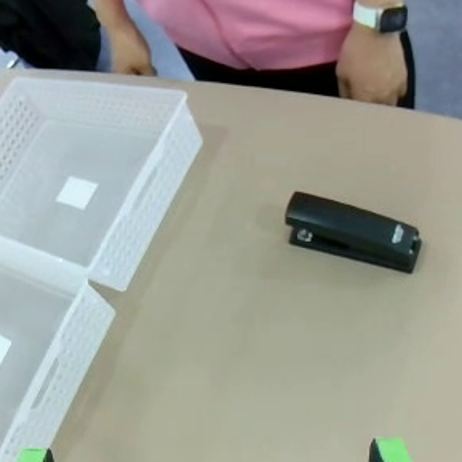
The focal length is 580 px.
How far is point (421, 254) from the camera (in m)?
0.48
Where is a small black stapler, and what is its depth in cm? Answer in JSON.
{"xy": [328, 226], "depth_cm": 47.5}
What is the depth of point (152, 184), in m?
0.56
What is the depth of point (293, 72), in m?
0.76
